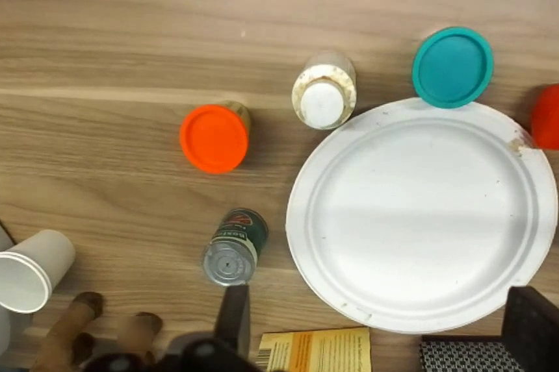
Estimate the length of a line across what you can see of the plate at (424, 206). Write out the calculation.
True size ≈ 21.8 cm
Opposite edges: (288, 205), (555, 227)
Apparent size = √((555 - 288)² + (227 - 205)²) = 268 px
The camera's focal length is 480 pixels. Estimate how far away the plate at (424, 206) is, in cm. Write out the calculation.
Distance = focal length × true size / apparent size = 480 × 21.8 / 268 = 39.0 cm
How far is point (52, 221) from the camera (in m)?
0.472
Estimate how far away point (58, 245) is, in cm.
46.4
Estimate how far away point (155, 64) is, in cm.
38.9
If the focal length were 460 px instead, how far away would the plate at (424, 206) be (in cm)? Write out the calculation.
Distance = focal length × true size / apparent size = 460 × 21.8 / 268 = 37.4 cm
